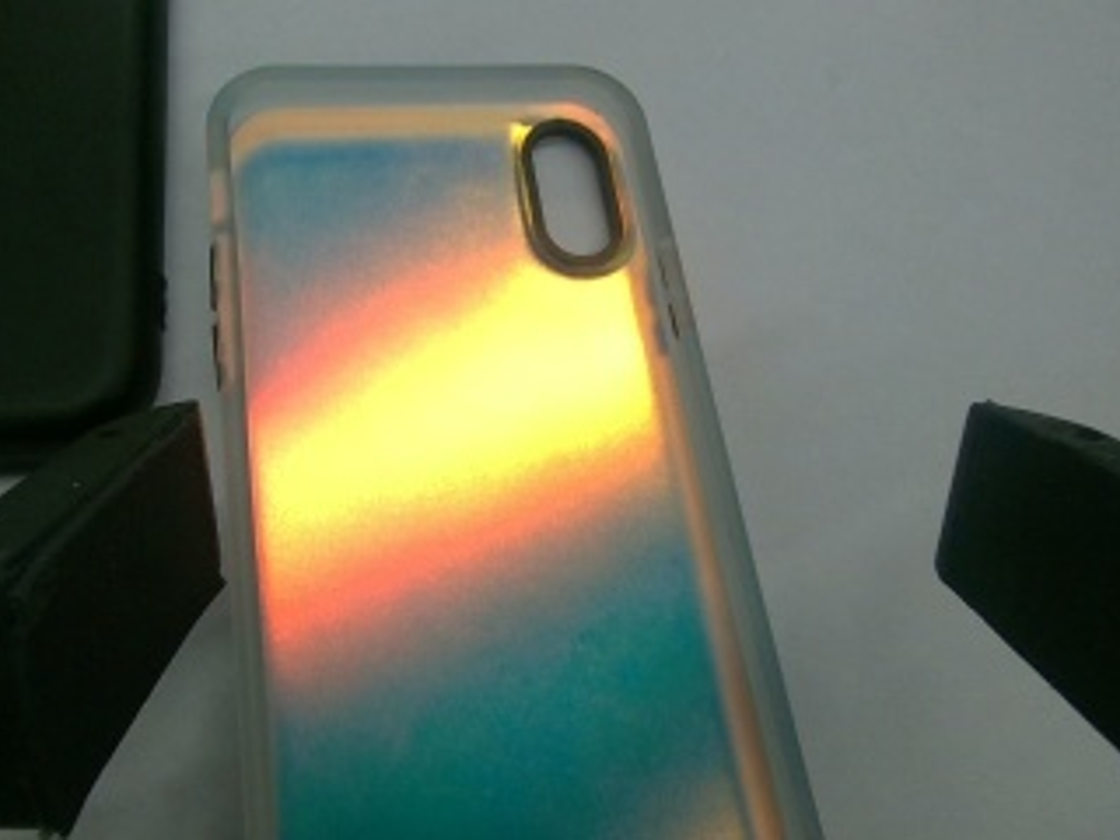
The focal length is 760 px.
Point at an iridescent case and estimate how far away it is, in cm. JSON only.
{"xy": [516, 673], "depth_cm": 11.0}
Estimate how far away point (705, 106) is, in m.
0.152
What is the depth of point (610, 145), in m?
0.144
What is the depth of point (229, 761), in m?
0.100
